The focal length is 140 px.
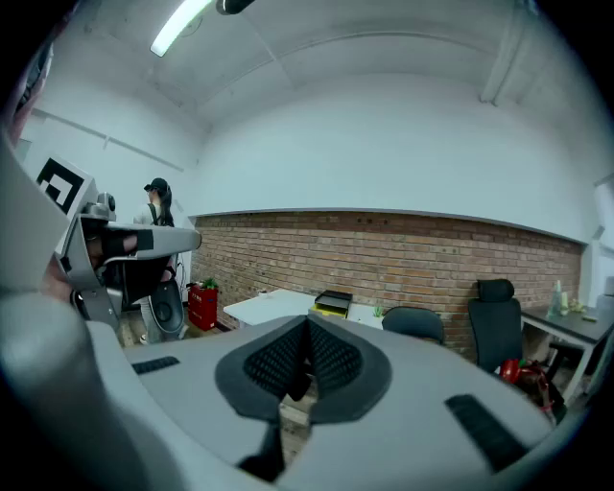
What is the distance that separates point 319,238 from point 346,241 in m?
0.210

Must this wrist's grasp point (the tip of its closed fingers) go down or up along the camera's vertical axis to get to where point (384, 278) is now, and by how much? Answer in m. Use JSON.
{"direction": "down", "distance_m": 0.192}

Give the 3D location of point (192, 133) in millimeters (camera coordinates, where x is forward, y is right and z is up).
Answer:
(1613, -1855, 1762)

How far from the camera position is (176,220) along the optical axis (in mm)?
1640

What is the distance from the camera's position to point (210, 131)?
1856mm

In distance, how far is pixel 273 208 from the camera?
1.150 m

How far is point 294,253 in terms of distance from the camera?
1.197 meters

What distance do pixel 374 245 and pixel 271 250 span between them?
2.843 feet

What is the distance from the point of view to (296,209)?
1.099 m

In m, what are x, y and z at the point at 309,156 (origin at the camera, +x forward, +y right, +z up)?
(1.075, 0.011, 0.705)

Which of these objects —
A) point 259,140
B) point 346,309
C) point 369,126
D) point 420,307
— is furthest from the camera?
point 259,140

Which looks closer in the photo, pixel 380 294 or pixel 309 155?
pixel 380 294

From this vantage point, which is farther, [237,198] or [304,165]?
[237,198]

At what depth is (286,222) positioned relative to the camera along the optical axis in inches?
49.42

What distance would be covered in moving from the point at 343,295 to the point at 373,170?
2.886ft

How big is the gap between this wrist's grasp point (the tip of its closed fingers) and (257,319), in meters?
0.628

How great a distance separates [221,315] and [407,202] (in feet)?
6.970

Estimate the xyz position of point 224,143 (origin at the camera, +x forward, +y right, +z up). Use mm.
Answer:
(1598, -1157, 1381)

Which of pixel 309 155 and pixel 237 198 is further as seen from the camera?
pixel 237 198

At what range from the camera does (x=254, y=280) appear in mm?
1320

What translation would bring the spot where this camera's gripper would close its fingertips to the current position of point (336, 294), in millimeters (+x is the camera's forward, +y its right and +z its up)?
(819, 195, -290)

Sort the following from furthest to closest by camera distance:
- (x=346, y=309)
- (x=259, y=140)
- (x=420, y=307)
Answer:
(x=259, y=140) > (x=420, y=307) > (x=346, y=309)

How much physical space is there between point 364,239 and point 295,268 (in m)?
0.583

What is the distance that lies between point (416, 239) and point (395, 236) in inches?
5.99

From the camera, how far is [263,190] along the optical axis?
1.211m

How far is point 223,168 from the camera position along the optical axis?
4.933 ft

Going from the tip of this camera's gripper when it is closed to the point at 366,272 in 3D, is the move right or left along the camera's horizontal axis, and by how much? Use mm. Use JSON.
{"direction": "right", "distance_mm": 424}
